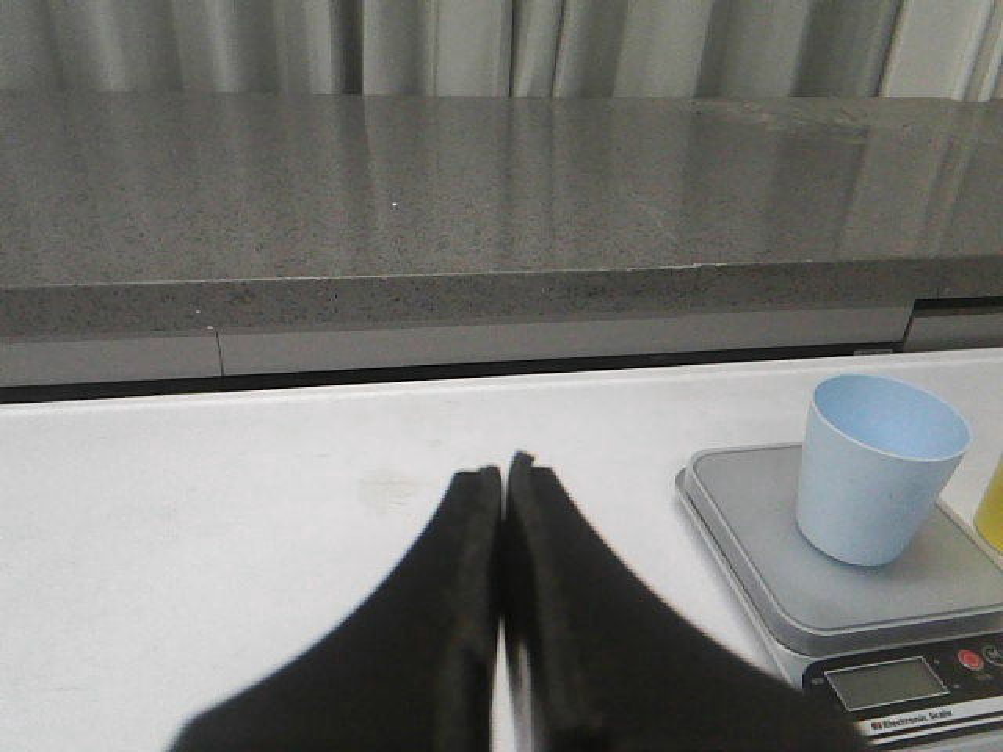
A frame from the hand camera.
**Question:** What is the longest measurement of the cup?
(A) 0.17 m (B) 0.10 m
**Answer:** B

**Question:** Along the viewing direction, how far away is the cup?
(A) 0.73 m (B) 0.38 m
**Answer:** B

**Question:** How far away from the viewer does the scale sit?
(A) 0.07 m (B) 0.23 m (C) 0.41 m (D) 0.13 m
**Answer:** C

